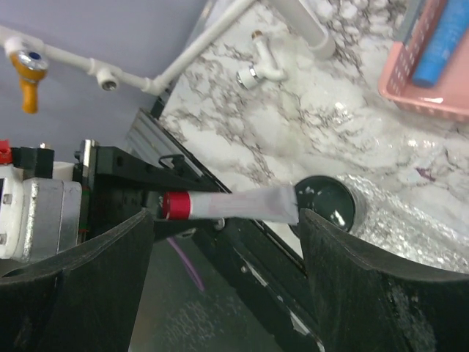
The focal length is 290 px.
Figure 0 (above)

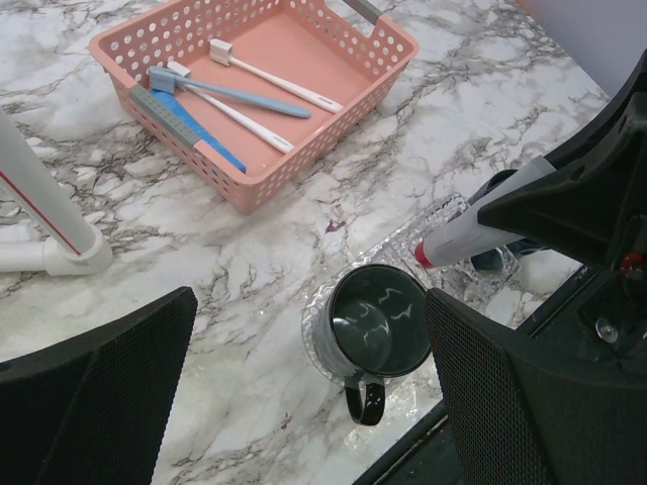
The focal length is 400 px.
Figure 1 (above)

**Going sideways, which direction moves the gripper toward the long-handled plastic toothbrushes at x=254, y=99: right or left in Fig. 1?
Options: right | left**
left

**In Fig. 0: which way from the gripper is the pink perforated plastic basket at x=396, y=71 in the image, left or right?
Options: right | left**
right

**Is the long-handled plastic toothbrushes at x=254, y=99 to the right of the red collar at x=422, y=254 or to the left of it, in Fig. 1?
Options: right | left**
left

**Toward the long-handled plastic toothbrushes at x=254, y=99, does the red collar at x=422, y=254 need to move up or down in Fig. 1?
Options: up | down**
up

